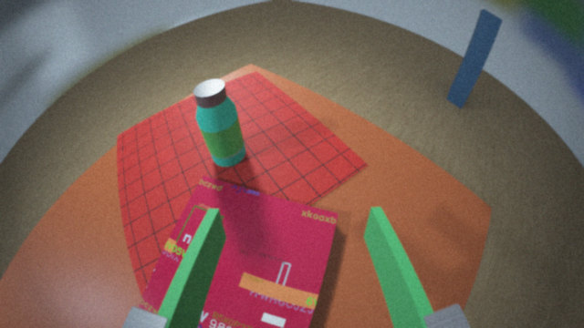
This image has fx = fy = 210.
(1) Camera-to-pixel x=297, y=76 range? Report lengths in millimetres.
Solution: 1621
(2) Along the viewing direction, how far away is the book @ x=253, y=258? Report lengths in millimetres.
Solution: 161
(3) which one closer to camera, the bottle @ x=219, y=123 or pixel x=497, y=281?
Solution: bottle @ x=219, y=123
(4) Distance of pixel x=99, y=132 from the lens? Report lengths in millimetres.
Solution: 1262
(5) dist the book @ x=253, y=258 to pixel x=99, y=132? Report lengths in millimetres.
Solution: 2011
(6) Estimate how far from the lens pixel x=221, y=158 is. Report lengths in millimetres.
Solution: 220
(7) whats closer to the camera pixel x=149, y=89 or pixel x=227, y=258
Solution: pixel x=227, y=258
